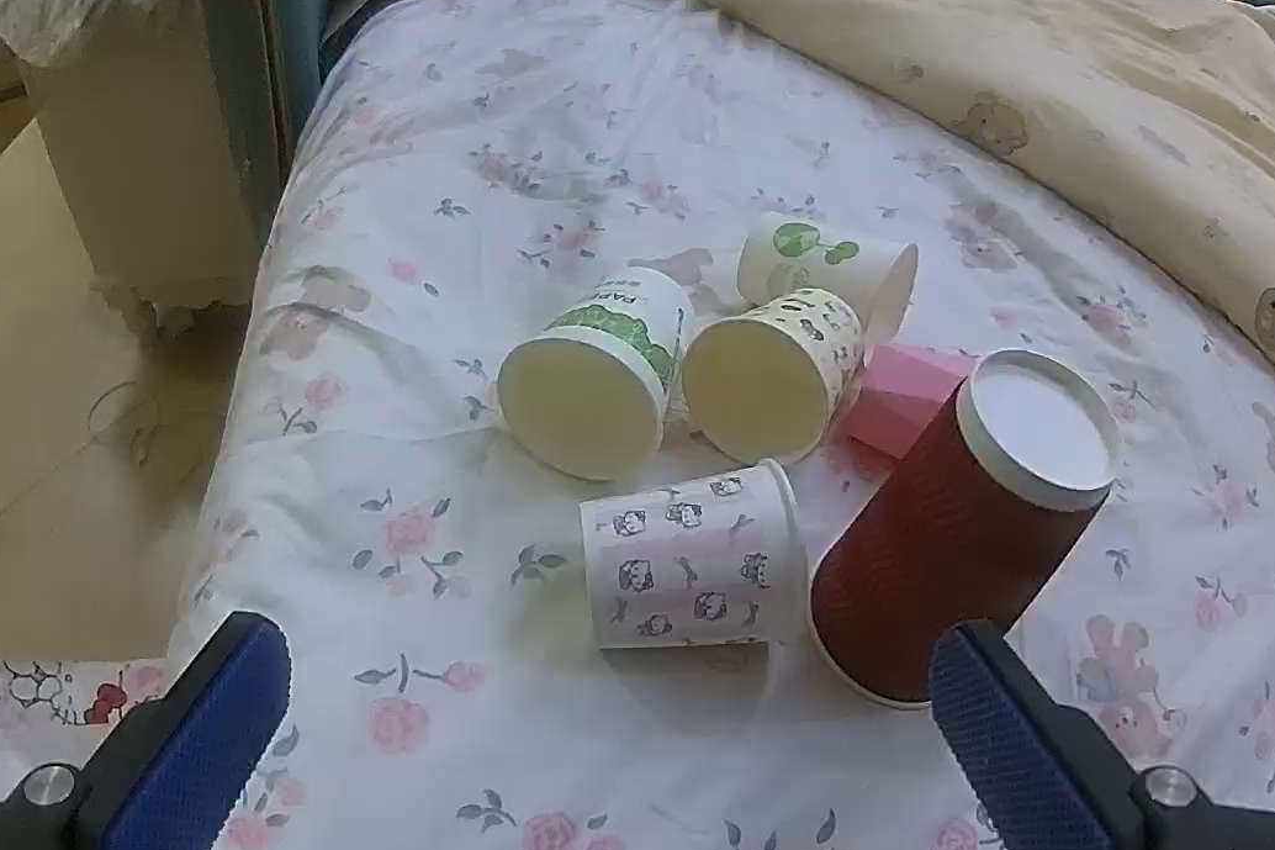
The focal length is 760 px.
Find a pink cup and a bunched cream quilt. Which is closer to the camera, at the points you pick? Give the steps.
Pink cup: pixel (898, 400), depth ~ 33.0 cm
Bunched cream quilt: pixel (1098, 47), depth ~ 67.4 cm
Depths: 33.0 < 67.4
Closer: pink cup
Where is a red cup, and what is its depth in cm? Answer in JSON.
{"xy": [955, 526], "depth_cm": 21.7}
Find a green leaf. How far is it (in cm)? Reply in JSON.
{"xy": [830, 269], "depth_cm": 36.3}
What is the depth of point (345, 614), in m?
0.26
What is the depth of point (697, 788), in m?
0.24
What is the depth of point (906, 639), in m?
0.25
